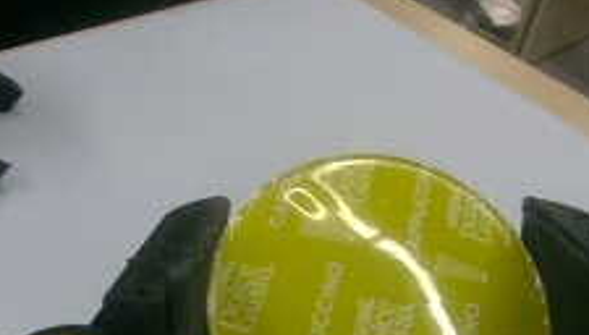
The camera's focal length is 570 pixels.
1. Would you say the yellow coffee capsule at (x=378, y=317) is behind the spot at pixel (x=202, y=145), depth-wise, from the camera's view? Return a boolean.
false
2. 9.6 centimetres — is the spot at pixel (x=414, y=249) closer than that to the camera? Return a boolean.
true
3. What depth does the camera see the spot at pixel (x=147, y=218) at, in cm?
34.9 centimetres
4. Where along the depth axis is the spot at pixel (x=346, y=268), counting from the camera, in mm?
75 millimetres
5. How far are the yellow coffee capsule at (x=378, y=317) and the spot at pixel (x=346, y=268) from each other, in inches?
0.3 inches
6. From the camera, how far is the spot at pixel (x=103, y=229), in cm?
34.1 centimetres
